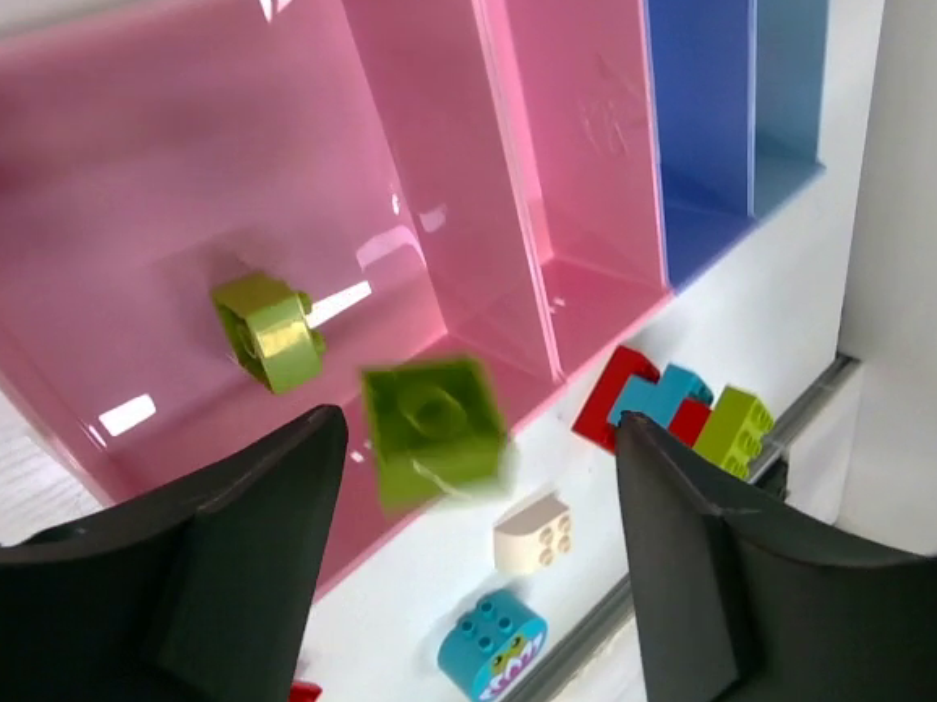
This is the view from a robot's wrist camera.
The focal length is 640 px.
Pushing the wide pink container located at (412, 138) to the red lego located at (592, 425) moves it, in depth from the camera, farther
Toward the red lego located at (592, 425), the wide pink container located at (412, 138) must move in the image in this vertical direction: down.
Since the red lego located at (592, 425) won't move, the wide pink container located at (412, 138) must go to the right in the image to meet it.
